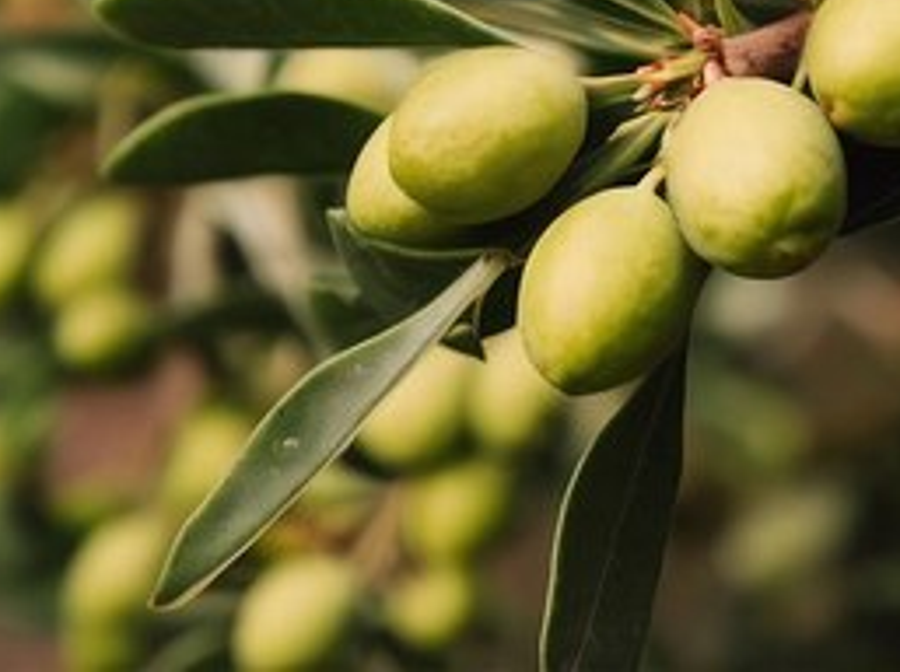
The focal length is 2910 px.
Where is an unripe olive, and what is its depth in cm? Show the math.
Location: (607, 292)
Opposite edges: (558, 386), (653, 194)
Size in the image = √((653 - 558)² + (386 - 194)²) = 214 px
Actual size ≈ 2.0 cm
Depth = focal length × actual size / size in the image = 2910 × 2.0 / 214 = 27.2 cm
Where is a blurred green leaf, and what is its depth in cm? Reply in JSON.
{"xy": [281, 8], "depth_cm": 29.3}
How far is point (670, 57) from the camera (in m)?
0.30
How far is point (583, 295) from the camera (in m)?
0.27
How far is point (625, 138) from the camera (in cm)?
29.6
